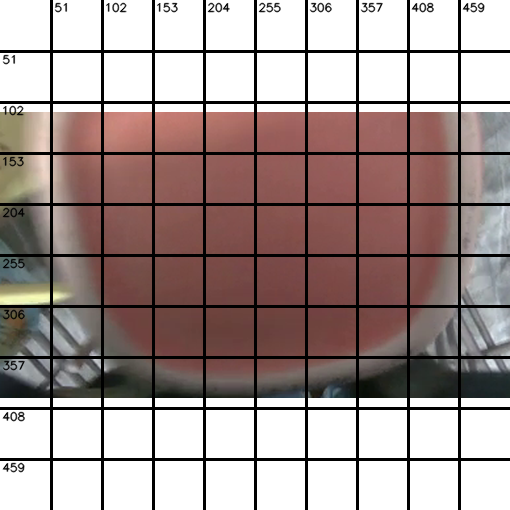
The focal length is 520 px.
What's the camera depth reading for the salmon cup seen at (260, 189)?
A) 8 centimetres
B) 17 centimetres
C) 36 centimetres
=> A) 8 centimetres
